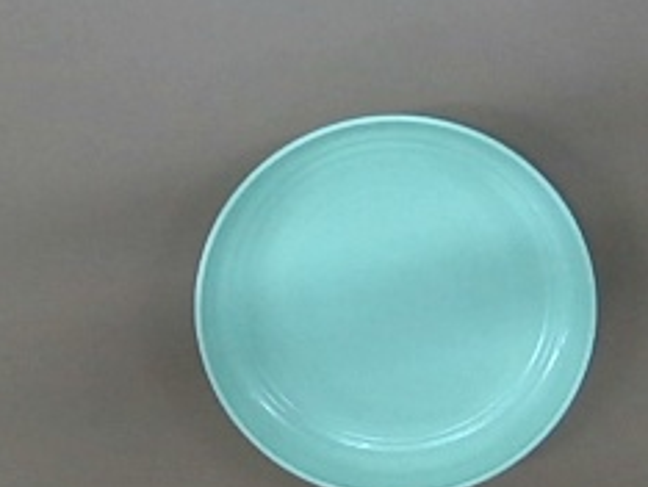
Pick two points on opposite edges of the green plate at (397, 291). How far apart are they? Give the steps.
Physical span ≈ 19.6 cm
Opposite edges: (198, 308), (594, 308)
Apparent span = 594 - 198 = 396 px
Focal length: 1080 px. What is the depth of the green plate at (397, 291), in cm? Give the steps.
Distance = focal length * physical span / apparent span = 1080 * 19.6 / 396 = 53.5 cm
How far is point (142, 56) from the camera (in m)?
0.539
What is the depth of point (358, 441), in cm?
55.7
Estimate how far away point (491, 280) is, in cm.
54.5
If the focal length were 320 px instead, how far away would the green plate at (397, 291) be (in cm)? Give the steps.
Distance = focal length * physical span / apparent span = 320 * 19.6 / 396 = 15.8 cm
